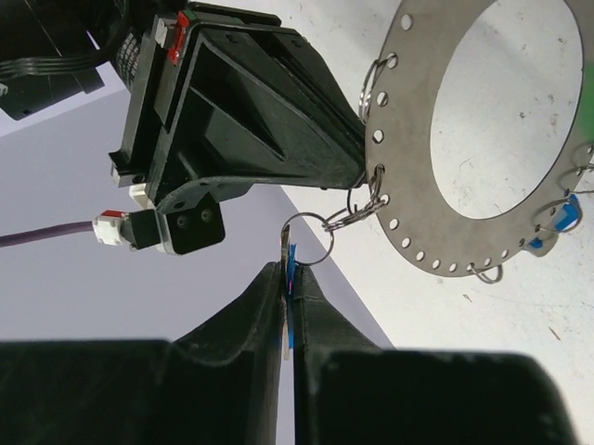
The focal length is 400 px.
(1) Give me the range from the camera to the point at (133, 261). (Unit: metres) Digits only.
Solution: 0.718
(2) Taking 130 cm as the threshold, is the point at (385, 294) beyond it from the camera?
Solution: No.
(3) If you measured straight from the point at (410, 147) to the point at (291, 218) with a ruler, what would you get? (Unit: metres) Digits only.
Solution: 0.635
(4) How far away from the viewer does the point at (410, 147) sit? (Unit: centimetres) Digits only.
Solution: 13.7
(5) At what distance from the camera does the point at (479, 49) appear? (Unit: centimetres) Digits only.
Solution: 25.4
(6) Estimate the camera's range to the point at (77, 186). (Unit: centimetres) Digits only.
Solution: 76.6
